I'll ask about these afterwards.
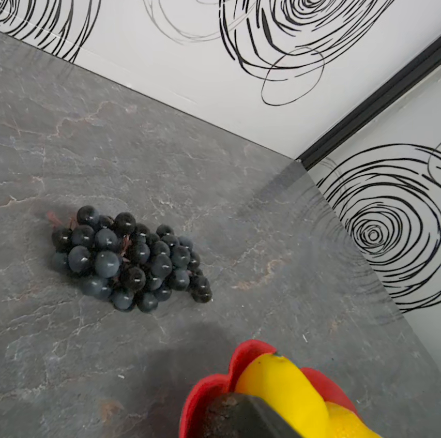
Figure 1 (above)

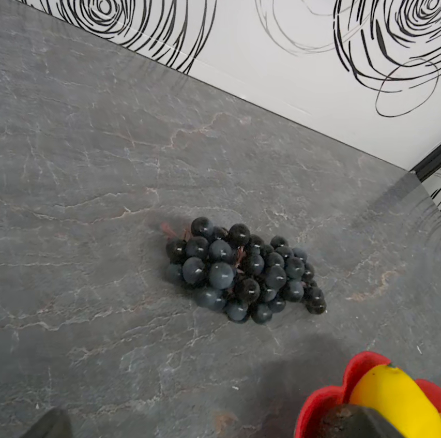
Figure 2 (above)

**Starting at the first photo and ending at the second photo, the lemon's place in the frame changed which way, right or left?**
right

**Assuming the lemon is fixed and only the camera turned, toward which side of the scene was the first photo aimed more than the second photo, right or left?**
right

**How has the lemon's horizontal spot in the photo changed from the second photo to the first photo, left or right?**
left

